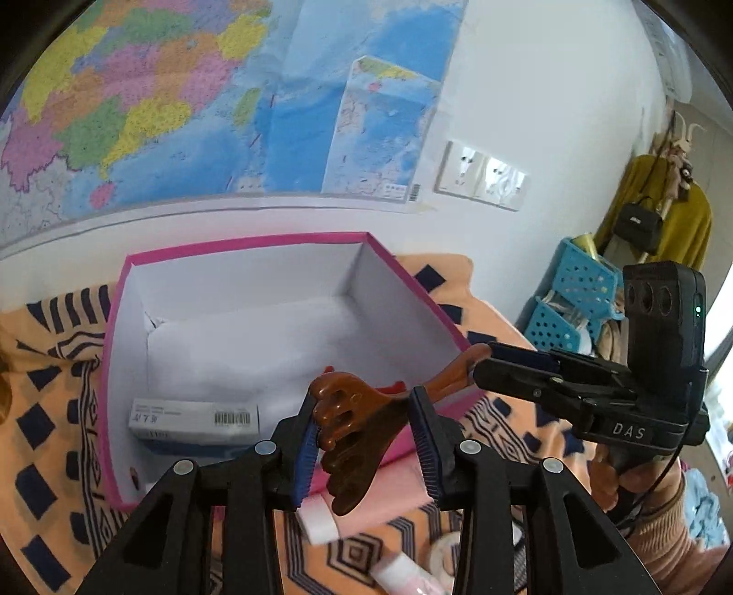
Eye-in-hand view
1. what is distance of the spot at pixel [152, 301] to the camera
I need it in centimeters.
24.8
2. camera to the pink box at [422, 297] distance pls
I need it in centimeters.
27.9
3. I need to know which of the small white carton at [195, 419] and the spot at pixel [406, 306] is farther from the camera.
spot at pixel [406, 306]
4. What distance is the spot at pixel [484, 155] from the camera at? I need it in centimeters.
37.1
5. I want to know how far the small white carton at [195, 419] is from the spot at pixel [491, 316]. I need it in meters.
0.478
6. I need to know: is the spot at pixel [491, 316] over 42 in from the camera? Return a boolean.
False
